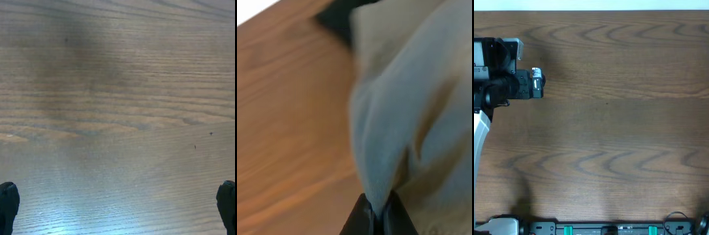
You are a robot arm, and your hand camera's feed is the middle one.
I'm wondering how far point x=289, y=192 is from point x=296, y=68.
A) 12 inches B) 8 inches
B
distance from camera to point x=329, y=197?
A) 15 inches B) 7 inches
A
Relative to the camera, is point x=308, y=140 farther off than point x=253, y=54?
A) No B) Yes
A
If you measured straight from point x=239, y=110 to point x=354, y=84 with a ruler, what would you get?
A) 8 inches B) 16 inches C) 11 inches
A
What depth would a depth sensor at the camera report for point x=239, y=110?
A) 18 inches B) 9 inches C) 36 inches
A
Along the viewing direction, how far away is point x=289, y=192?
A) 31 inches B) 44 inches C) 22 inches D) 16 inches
D
